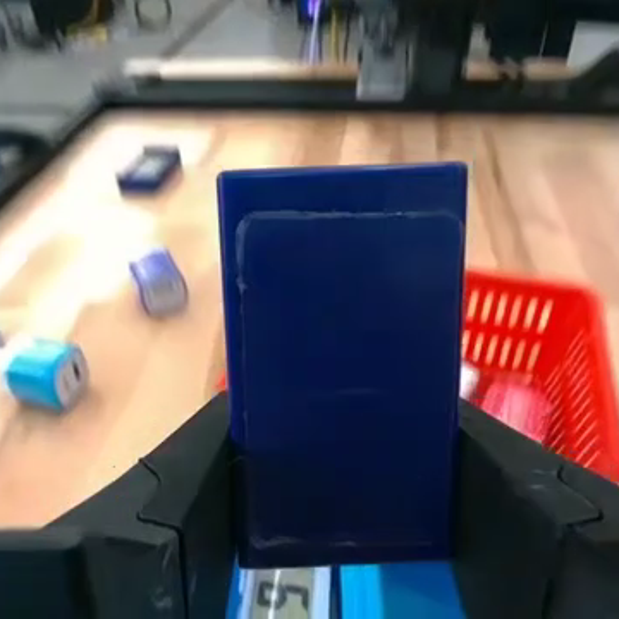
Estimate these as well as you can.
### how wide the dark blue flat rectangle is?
~0.034 m

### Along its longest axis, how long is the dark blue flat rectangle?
~0.060 m

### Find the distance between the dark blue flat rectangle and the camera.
~0.081 m

